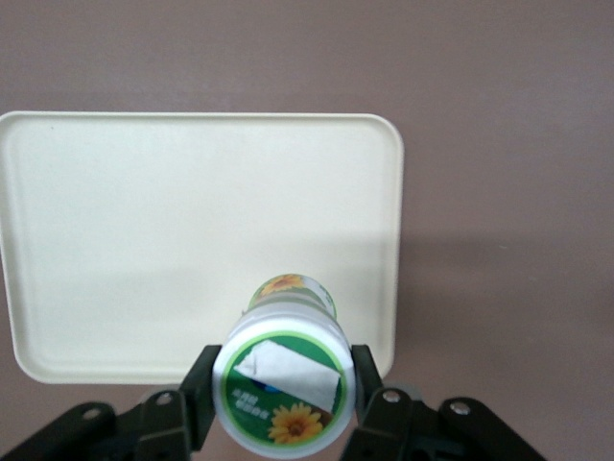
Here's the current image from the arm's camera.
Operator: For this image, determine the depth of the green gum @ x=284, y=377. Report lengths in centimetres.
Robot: ~13.3 cm
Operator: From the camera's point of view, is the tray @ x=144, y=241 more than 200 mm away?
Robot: Yes
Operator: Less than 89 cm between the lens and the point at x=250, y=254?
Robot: Yes
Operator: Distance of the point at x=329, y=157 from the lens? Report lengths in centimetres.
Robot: ~35.0 cm
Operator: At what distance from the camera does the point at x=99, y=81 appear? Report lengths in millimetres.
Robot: ~339 mm
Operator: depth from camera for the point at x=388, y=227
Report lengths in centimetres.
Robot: ~36.0 cm
